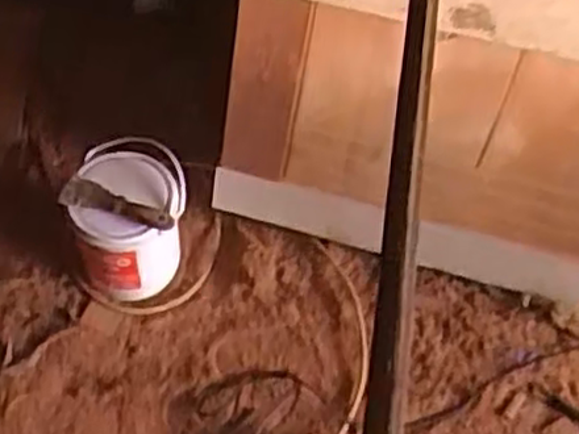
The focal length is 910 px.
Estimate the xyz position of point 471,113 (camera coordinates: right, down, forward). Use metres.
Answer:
(0.276, -0.158, 1.441)

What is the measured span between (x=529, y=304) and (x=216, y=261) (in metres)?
0.545

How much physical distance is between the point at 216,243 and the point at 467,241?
1.449ft

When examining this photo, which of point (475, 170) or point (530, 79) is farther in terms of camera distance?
point (475, 170)

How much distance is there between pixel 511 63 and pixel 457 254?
0.411m

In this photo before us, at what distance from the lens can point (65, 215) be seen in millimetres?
1480

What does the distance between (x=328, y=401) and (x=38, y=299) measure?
536 mm

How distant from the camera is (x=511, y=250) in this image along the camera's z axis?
1610 millimetres

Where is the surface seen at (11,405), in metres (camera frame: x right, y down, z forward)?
(-0.452, 0.307, 1.443)

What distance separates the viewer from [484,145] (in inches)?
58.47

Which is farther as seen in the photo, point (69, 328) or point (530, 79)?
point (69, 328)

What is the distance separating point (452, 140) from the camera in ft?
4.880

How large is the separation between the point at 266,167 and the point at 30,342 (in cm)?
50.0

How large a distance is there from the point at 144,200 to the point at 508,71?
59.8cm

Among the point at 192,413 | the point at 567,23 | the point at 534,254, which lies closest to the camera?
the point at 567,23

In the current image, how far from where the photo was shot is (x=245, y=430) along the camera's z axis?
1415 mm

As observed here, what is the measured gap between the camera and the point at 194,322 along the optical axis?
158.3cm

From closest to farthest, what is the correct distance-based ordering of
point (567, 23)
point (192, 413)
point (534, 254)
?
point (567, 23) → point (192, 413) → point (534, 254)

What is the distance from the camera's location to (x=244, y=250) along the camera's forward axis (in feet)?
5.406

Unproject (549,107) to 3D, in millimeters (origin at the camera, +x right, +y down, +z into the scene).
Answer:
(379, -162, 1398)

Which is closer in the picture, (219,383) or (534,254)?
(219,383)

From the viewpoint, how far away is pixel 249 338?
148.9 centimetres

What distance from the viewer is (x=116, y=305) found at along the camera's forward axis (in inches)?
62.28
